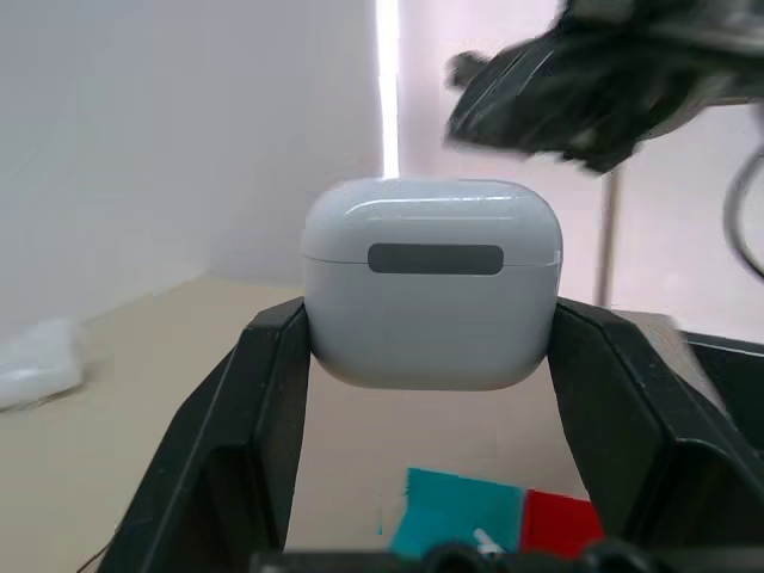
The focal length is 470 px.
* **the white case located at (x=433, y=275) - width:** 5 cm
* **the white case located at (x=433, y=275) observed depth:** 9 cm
